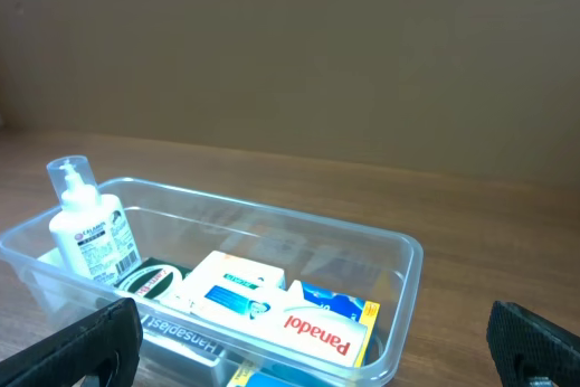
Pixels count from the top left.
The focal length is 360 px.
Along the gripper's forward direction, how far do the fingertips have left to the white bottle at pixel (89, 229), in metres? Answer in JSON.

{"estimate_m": 0.191}

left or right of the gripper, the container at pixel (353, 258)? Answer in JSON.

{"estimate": "right"}

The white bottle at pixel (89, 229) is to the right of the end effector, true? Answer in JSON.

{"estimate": false}

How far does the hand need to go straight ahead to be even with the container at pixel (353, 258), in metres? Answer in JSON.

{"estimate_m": 0.183}

